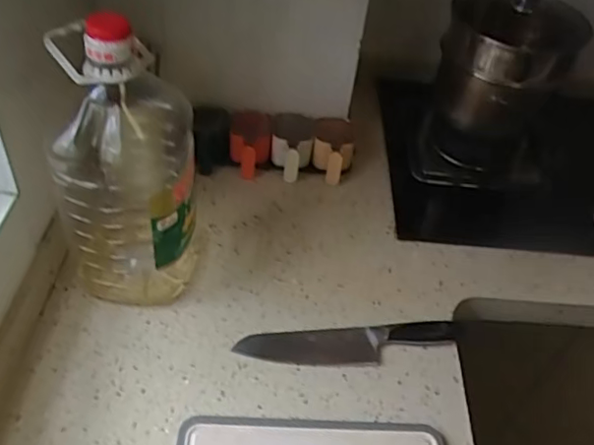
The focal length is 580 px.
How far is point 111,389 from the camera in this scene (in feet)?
2.166

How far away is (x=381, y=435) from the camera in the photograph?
641 millimetres

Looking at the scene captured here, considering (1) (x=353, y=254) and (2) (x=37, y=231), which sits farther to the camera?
(1) (x=353, y=254)

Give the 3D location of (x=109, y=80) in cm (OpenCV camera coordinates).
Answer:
(-18.2, -13.8, 56.8)

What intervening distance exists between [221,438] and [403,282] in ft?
1.080

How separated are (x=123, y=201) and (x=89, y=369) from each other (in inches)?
8.16

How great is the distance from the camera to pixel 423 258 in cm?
83.8

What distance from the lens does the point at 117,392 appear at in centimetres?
65.8

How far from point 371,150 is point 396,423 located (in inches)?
18.78

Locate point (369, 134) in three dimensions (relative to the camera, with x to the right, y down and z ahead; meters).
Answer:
(0.120, -0.146, 0.970)

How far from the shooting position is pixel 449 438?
655 millimetres

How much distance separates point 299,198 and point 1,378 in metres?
0.472

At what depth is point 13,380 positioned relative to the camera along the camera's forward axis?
65.0 cm

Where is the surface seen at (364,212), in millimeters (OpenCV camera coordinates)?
(105, -16, 909)

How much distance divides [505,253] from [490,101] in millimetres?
223

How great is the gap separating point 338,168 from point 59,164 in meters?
0.441

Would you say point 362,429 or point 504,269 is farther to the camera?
point 504,269

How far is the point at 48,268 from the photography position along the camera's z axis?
73.2 cm

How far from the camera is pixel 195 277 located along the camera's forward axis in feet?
2.578

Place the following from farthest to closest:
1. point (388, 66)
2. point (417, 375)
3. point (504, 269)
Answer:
point (388, 66), point (504, 269), point (417, 375)

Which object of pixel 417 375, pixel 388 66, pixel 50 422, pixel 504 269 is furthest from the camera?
pixel 388 66

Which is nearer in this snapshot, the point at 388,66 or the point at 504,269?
the point at 504,269

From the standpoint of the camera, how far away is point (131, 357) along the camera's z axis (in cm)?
69.0
